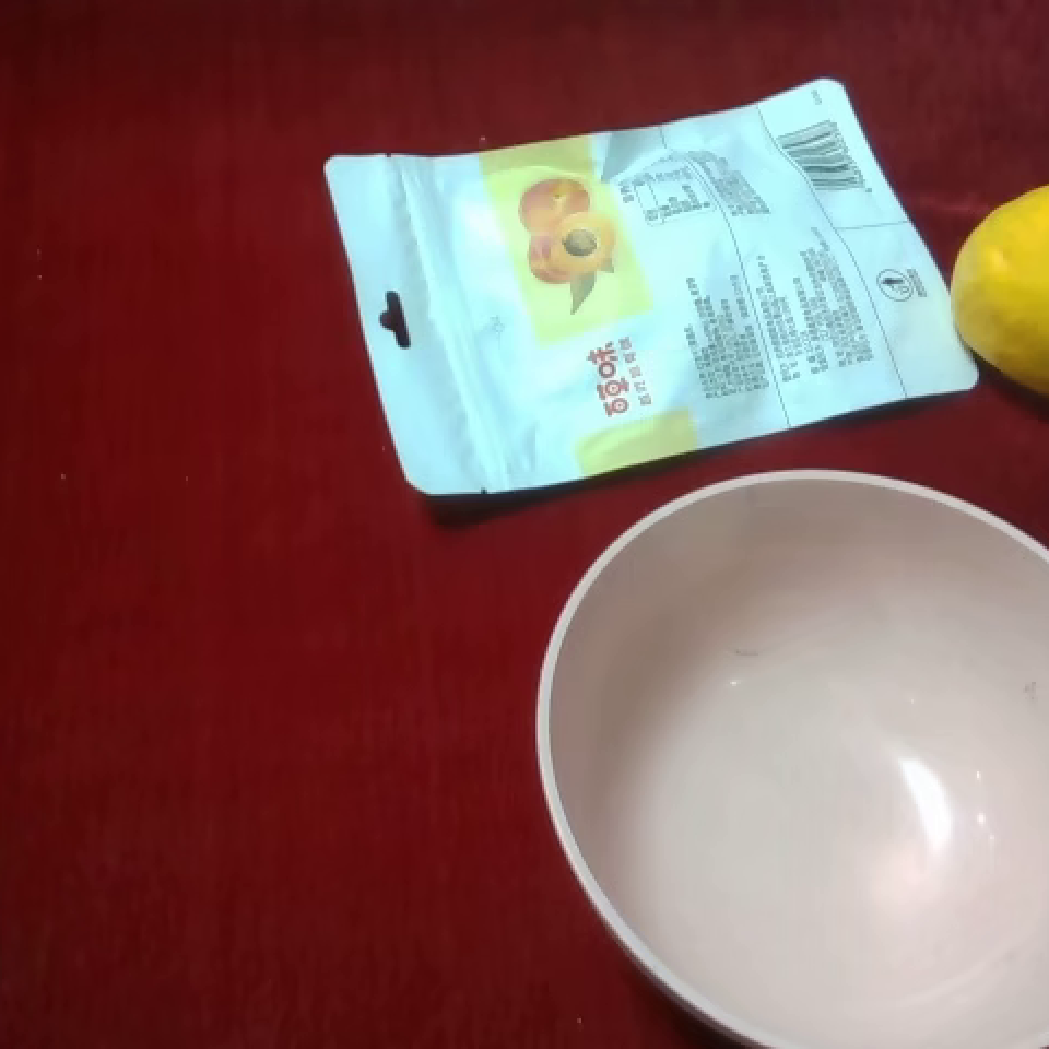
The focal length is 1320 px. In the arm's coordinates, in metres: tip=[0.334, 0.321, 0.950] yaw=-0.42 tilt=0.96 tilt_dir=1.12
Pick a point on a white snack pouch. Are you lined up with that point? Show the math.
White snack pouch: at (654, 272)
Where the gripper would land if it went straight down: below the image
Offset right in the image: about 0.063 m
Offset up in the image: about 0.270 m
Image right, in the arm's axes = (cos(yaw), sin(yaw)) = (cos(-0.42), sin(-0.42)) = (0.913, -0.408)
Image up, in the arm's axes = (-sin(yaw), cos(yaw)) = (0.408, 0.913)
Move = offset right * image right + offset up * image up = 0.063 * (0.913, -0.408) + 0.270 * (0.408, 0.913) = (0.168, 0.221) m
Target = tip + move = (0.334, 0.321) + (0.168, 0.221) = (0.502, 0.542) m
Length of the move = sqrt(0.168^2 + 0.221^2) = 0.278 m
Lined up (within 0.02 m)? 0.278 >= 0.02, so no
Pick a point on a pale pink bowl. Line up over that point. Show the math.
Pale pink bowl: at (829, 746)
Where the gripper would land if it went straight down: below the image
Offset right in the image: about 0.104 m
Offset up in the image: about 0.106 m
Image right, in the arm's axes = (cos(yaw), sin(yaw)) = (cos(-0.42), sin(-0.42)) = (0.913, -0.408)
Image up, in the arm's axes = (-sin(yaw), cos(yaw)) = (0.408, 0.913)
Move = offset right * image right + offset up * image up = 0.104 * (0.913, -0.408) + 0.106 * (0.408, 0.913) = (0.138, 0.054) m
Target = tip + move = (0.334, 0.321) + (0.138, 0.054) = (0.472, 0.375) m
Length of the move = sqrt(0.138^2 + 0.054^2) = 0.148 m
Lined up before moving (within 0.02 m)? 0.148 >= 0.02, so no
